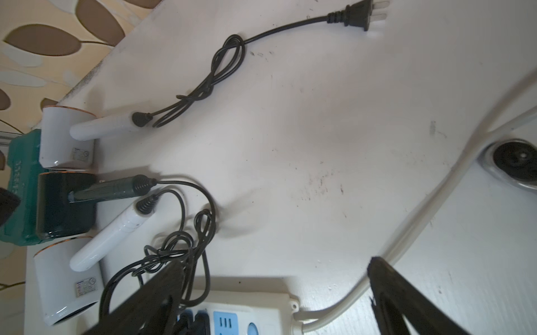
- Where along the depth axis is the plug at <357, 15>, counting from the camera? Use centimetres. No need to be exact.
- 19 cm
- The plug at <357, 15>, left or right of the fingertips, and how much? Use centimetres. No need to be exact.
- 8 cm right
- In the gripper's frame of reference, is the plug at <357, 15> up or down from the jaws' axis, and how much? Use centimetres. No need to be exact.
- 13 cm up
